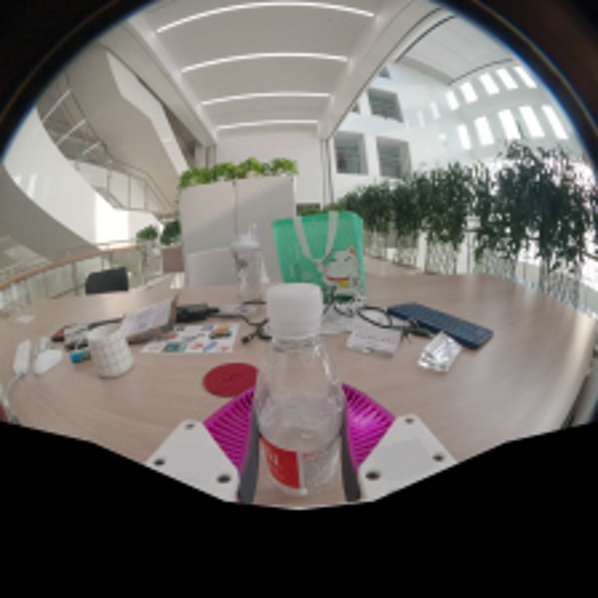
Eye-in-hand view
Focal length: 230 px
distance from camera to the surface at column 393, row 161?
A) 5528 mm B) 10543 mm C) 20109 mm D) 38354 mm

A

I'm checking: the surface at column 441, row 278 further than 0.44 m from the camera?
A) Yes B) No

A

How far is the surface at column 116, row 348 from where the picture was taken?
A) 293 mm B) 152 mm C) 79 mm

A

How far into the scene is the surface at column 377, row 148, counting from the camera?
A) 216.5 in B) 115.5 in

A

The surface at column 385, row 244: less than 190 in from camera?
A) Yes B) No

A

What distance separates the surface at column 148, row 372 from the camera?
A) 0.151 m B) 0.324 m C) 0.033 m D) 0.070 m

B

